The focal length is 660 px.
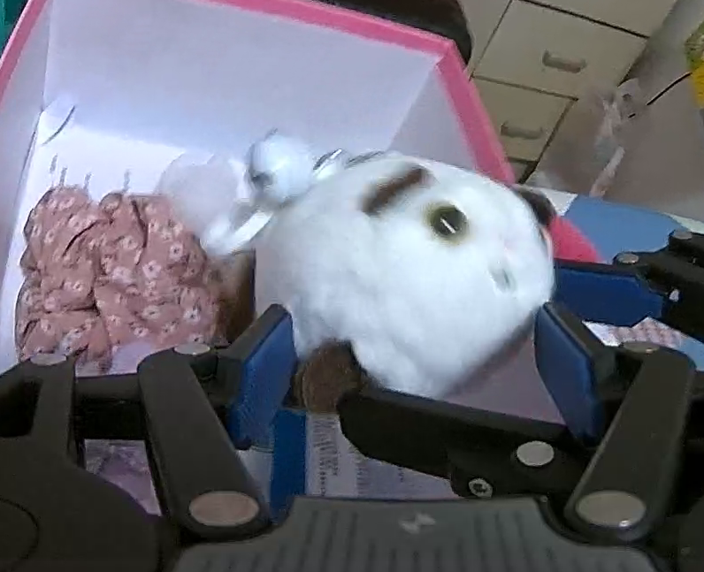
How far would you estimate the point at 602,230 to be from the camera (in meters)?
0.452

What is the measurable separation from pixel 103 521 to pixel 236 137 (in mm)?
302

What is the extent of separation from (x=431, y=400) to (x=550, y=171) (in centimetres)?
129.6

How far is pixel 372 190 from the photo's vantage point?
5.74 inches

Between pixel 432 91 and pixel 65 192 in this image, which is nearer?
pixel 65 192

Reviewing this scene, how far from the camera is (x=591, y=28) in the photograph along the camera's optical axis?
111.5cm

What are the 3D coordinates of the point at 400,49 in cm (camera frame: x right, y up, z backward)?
(2.3, 11.6, -31.1)

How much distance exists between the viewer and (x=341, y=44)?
305 mm

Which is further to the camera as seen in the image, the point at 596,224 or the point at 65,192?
the point at 596,224

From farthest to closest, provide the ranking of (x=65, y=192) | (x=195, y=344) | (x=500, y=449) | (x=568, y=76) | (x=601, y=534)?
(x=568, y=76)
(x=65, y=192)
(x=195, y=344)
(x=500, y=449)
(x=601, y=534)

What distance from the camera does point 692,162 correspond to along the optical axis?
1.050 m

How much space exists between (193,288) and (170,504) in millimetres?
169

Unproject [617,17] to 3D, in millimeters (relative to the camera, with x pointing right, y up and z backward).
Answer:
(498, 495, -1099)

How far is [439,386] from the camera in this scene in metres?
0.145

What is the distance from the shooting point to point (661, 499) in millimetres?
63

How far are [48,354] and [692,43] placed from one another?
1072 mm

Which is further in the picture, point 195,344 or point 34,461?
point 195,344

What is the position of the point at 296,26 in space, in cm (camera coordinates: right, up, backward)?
(-2.7, 12.0, -29.3)

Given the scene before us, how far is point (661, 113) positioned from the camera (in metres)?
1.139

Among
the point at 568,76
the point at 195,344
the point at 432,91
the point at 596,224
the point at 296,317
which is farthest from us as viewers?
the point at 568,76

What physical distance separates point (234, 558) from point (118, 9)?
0.908 feet

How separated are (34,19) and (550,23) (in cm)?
105.9

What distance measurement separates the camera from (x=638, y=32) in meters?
1.131
